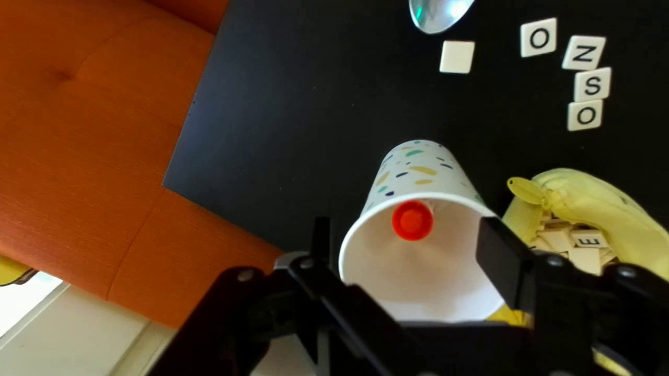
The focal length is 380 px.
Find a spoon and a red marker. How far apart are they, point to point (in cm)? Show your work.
Spoon: pixel (430, 21), depth ≈ 21.9 cm
Red marker: pixel (412, 215), depth ≈ 17.3 cm
Difference across the image ≈ 11.0 cm
Depth difference = 21.9 - 17.3 = 4.6 cm
Straight-line distance = √(difference across the image² + depth difference²) = √(11.0² + 4.6²) = 11.9 cm
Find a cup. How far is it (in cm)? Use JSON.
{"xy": [421, 275], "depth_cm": 23.8}
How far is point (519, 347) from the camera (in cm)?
8.8
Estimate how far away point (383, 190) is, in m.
0.200
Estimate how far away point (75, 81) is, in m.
0.489
